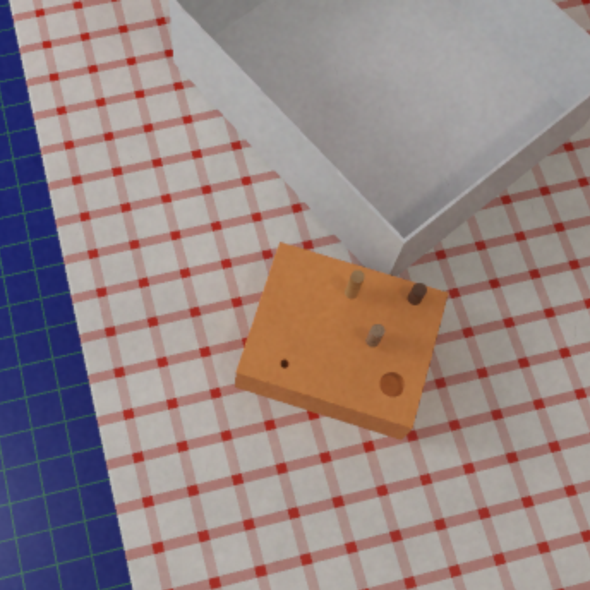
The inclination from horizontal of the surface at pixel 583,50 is 90°.
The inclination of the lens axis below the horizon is 69°.
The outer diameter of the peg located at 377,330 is 0.9cm.
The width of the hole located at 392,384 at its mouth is 1.6cm.
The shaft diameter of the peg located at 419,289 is 0.9cm.
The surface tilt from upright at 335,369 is 90°.
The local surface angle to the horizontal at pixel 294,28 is 0°.
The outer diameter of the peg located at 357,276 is 0.9cm.
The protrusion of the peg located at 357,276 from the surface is 2.9cm.
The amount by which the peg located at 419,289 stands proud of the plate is 1.7cm.
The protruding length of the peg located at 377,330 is 2.1cm.
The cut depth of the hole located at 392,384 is 0.9cm.
